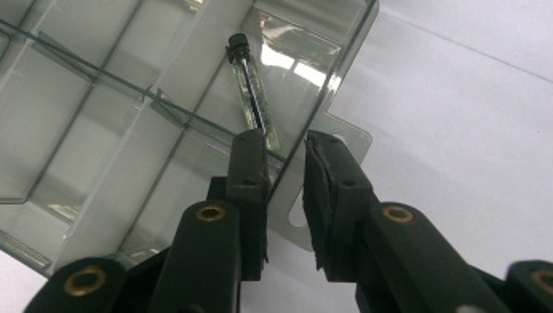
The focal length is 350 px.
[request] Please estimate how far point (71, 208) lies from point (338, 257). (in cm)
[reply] 11.9 cm
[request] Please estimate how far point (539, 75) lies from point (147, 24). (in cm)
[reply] 17.1 cm
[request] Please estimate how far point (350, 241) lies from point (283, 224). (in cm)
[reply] 6.6 cm
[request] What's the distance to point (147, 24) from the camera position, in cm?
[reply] 15.5 cm
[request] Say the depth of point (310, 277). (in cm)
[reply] 14.0 cm
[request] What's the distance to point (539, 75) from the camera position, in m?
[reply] 0.150 m
